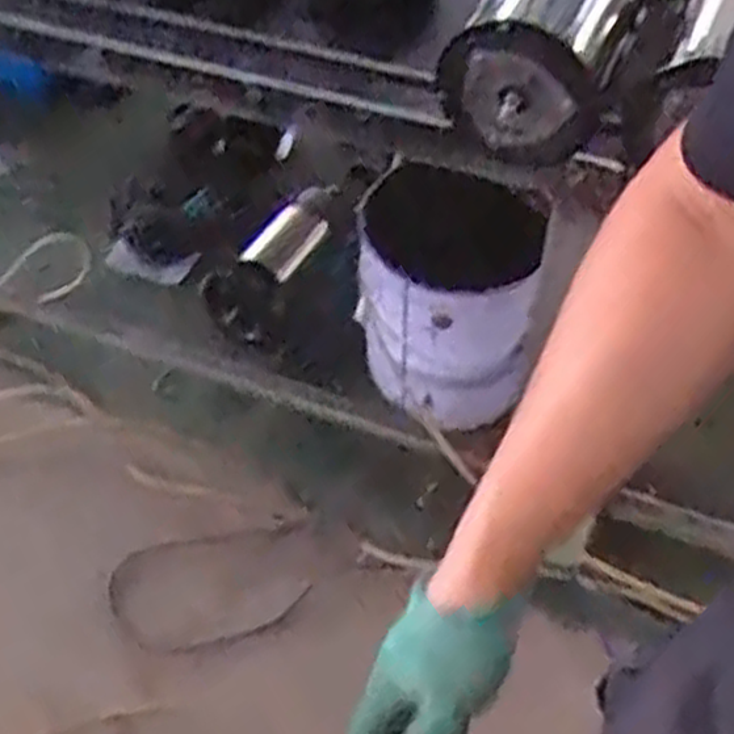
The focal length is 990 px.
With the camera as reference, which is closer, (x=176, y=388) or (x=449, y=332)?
(x=449, y=332)

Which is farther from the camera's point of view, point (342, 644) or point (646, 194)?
point (342, 644)

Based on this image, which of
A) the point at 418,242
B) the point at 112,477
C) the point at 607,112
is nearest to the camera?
the point at 607,112

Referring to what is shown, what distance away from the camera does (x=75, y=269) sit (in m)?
1.857

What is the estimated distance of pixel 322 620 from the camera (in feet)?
4.892

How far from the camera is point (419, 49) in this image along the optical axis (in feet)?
3.308

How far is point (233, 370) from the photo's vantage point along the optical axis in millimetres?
1667

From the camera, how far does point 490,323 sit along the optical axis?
4.805 feet

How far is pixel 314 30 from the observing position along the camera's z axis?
3.129 ft

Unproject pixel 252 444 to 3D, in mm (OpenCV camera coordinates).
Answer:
(-210, 142, 1819)

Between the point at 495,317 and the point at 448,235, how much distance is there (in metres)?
0.145

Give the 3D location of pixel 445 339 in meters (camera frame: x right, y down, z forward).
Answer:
(0.117, -0.041, 1.479)

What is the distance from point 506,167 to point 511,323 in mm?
601

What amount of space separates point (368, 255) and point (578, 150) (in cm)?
58.3

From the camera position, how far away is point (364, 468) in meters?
1.610

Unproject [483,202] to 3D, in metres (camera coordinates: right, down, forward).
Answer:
(0.169, -0.237, 1.427)

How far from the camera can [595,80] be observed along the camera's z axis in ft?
2.803

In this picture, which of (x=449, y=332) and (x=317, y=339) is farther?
(x=317, y=339)

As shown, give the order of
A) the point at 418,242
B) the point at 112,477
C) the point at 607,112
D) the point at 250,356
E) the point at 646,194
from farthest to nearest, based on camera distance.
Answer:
the point at 112,477 → the point at 250,356 → the point at 418,242 → the point at 607,112 → the point at 646,194

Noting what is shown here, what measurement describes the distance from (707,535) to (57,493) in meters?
1.102

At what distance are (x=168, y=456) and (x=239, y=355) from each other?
0.243 meters

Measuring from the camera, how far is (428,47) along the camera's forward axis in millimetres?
1016

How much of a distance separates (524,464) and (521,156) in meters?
0.414
